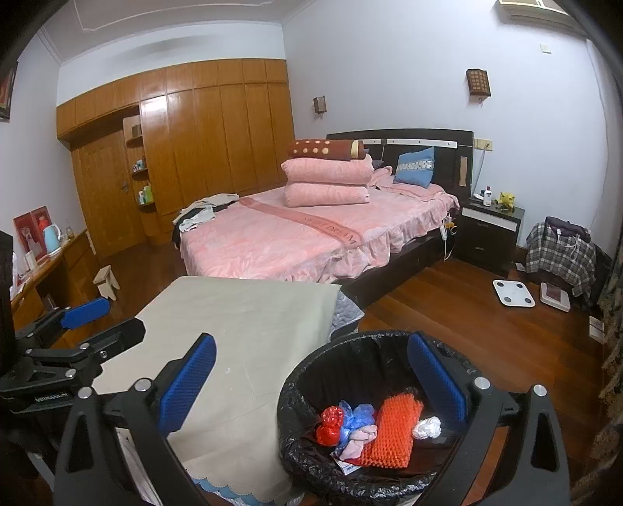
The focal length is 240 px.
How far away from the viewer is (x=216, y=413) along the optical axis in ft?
1.107

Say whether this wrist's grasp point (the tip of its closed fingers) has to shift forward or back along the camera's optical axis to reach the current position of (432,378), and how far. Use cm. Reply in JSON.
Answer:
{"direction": "back", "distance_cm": 4.4}

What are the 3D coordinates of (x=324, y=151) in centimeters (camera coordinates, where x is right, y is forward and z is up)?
(8.4, 144.9, 74.8)

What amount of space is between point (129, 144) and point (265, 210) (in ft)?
8.603

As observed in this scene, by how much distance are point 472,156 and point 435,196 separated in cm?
53.6

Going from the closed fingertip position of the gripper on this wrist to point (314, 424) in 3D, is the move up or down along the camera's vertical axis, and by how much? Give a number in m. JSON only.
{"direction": "down", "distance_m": 0.213}

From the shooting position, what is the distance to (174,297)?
27.11 inches

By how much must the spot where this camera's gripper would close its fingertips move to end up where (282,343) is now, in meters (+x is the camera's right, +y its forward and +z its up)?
(-0.062, 0.360, -0.130)

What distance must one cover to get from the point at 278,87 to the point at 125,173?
107.40 inches

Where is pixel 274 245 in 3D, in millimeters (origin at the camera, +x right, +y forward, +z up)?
(-171, 1097, 94)

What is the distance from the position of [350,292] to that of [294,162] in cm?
95.7

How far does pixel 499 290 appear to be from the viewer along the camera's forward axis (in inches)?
47.67

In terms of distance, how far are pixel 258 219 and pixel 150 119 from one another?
2488 millimetres

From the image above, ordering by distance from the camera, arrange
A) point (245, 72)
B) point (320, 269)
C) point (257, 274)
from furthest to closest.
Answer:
point (245, 72) > point (320, 269) > point (257, 274)

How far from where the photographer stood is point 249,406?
35.1cm

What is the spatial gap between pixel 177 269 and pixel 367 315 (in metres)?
1.912

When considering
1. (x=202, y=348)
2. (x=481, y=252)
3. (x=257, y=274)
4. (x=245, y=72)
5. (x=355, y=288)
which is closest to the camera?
(x=202, y=348)

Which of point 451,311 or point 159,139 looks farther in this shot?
point 159,139

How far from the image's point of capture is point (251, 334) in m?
0.519

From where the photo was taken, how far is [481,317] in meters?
1.084

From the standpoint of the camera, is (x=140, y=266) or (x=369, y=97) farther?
(x=140, y=266)

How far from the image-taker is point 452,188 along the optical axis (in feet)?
5.672

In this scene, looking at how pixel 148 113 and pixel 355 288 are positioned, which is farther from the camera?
pixel 148 113

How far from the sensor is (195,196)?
2972 mm

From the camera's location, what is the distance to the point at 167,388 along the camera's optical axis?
71mm

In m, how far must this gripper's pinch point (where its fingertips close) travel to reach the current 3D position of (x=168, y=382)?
0.080

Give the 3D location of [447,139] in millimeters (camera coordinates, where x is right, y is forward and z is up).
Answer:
(1171, 1616, 1092)
